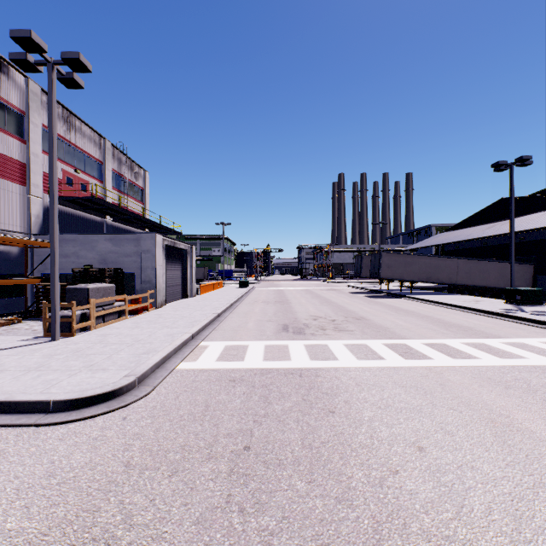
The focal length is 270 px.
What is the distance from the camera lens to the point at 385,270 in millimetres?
27203

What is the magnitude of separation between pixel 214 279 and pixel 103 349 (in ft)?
225

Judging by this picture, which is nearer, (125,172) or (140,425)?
(140,425)

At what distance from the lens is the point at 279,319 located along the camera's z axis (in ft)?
49.0

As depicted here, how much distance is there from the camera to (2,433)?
4512 millimetres

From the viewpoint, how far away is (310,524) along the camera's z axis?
2848 mm

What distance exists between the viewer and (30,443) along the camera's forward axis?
425 cm

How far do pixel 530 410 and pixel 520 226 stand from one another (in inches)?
1009

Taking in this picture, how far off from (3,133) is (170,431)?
2114 cm

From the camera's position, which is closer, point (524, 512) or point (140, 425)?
point (524, 512)

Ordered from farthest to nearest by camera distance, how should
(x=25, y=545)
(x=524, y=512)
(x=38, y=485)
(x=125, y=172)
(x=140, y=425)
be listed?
(x=125, y=172) > (x=140, y=425) > (x=38, y=485) > (x=524, y=512) > (x=25, y=545)

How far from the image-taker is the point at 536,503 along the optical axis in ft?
10.1

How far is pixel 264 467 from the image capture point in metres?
3.67

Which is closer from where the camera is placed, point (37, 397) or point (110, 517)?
point (110, 517)

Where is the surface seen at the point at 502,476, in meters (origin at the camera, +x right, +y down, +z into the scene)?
(2.92, 2.59, 3.48)

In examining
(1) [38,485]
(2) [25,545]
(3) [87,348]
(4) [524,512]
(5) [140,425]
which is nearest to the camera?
(2) [25,545]

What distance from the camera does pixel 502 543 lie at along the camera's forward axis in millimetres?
2633

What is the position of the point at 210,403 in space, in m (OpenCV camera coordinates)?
(-1.25, 2.62, 5.46)

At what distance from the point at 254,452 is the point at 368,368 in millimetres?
4361

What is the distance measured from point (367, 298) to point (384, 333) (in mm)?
15089

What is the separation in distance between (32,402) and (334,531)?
18.4 ft

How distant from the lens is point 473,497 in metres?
3.16

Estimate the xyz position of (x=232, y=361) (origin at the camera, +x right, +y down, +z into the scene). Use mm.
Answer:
(-1194, 2603, 8047)
